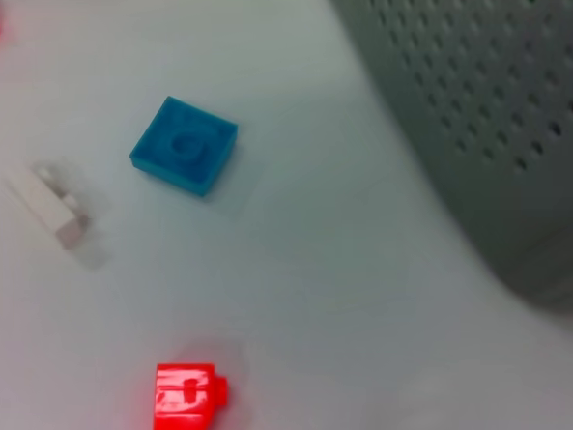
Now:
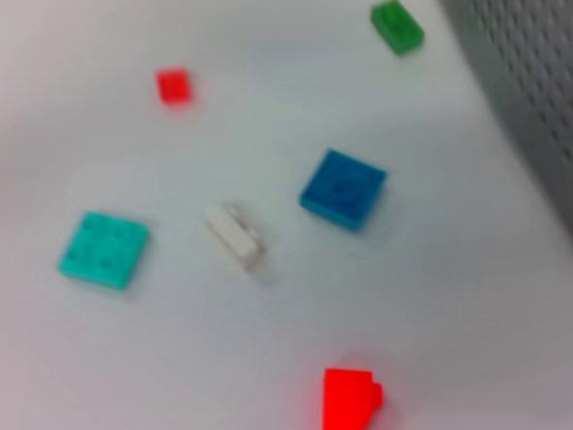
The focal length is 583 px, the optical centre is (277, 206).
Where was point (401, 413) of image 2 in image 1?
[250, 410]
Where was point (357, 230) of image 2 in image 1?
[204, 196]
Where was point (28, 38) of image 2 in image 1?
out of view
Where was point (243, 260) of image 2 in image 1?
[57, 235]
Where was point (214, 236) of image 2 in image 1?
[21, 205]
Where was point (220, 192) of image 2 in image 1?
[32, 151]
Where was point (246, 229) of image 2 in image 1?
[63, 196]
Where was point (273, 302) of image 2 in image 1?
[97, 286]
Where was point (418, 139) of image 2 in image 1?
[277, 89]
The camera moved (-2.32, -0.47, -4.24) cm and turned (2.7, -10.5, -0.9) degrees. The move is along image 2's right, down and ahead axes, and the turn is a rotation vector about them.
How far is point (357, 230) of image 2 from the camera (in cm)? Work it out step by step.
In image 1: (204, 196)
Lens distortion: small
With the camera's turn undone = (204, 196) rotated by (-2.7, 10.5, 0.9) degrees = (311, 223)
Disparity in x = 311 − 357 = -46 px
Pixels from centre = 311 − 277 = 34 px
Depth = (focal length × move right − pixels from centre × move ahead) ÷ disparity = (583 × (-2.32) − 34 × (-4.24)) ÷ (-46) = (-1352.56 − (-144.16)) ÷ (-46) = -1208.4 ÷ (-46) = 26.3 cm
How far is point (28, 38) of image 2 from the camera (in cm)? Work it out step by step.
In image 1: out of view, so can't triangulate
Estimated depth ≈ 34.0 cm
